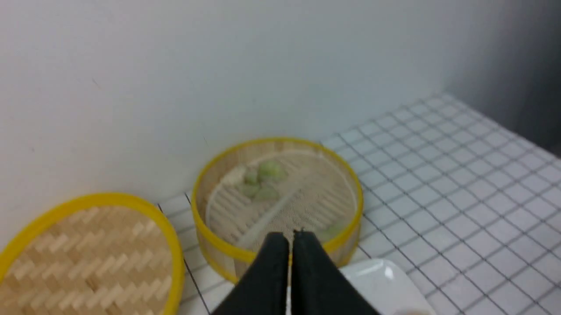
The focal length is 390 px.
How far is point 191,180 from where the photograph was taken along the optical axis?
0.673 metres

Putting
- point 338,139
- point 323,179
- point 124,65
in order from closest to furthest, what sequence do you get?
point 124,65, point 323,179, point 338,139

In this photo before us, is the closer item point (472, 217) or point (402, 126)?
point (472, 217)

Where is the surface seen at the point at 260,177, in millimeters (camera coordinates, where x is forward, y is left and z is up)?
(658, 36, -25)

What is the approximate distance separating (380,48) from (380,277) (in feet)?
1.370

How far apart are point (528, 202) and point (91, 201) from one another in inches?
27.07

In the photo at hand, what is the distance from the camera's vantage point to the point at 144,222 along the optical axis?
530 mm

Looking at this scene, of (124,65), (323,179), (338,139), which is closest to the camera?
(124,65)

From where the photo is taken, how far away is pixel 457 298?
0.531 metres

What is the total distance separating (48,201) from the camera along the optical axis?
0.555m

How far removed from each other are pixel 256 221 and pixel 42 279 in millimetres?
276

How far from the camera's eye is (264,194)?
2.026ft

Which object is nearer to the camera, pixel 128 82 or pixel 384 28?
pixel 128 82

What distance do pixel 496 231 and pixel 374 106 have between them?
13.26 inches

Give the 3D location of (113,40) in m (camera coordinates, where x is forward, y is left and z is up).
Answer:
(0.470, 0.200, 0.144)

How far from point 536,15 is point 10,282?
1.152 metres

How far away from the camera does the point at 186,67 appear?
1.794 ft

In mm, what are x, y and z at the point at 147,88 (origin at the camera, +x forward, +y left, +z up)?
(534, 181, 100)

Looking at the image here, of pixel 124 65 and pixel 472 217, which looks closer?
pixel 124 65

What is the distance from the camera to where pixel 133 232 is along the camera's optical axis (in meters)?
0.523

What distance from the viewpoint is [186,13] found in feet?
1.634

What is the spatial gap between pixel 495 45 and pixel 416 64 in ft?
0.828

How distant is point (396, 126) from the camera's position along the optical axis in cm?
82.9
